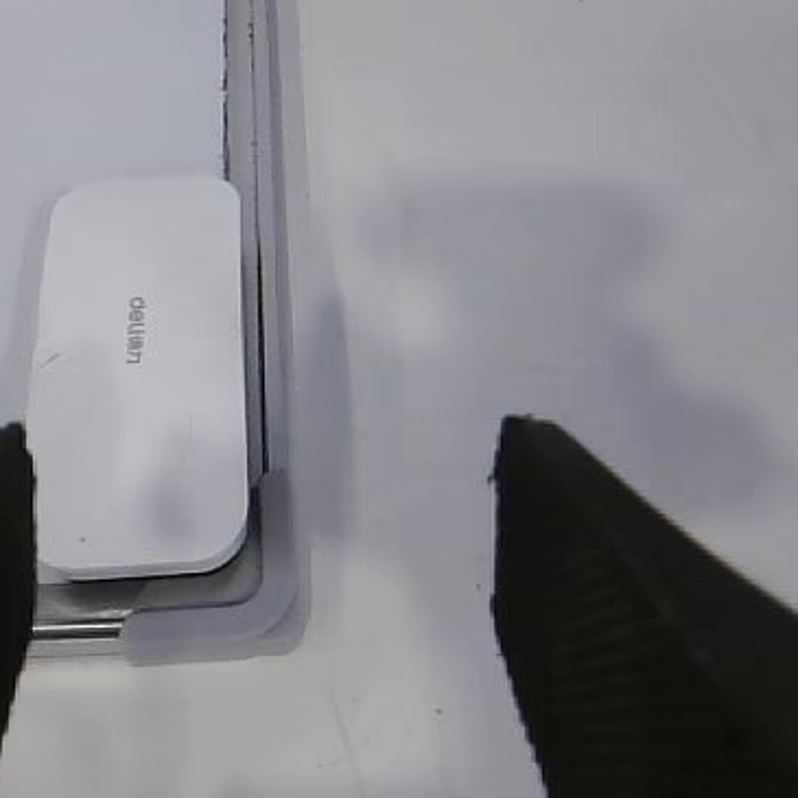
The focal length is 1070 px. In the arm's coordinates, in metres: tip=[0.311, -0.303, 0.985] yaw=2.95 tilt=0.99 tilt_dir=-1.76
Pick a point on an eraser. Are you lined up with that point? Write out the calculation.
Eraser: pixel (143, 374)
Going straight down, the gripper lands at: (245, 755)
Offset right in the image ≈ -0.029 m
Offset up in the image ≈ 0.094 m
Image right, in the arm's axes = (cos(yaw), sin(yaw)) = (cos(2.95), sin(2.95)) = (-0.982, 0.190)
Image up, in the arm's axes = (-sin(yaw), cos(yaw)) = (-0.190, -0.982)
Move = offset right * image right + offset up * image up = -0.029 * (-0.982, 0.190) + 0.094 * (-0.190, -0.982) = (0.011, -0.098) m
New position = tip + move = (0.311, -0.303) + (0.011, -0.098) = (0.322, -0.401) m
Length of the move = sqrt(0.011^2 + (-0.098)^2) = 0.099 m
Lined up (within 0.02 m)? 0.099 >= 0.02, so no
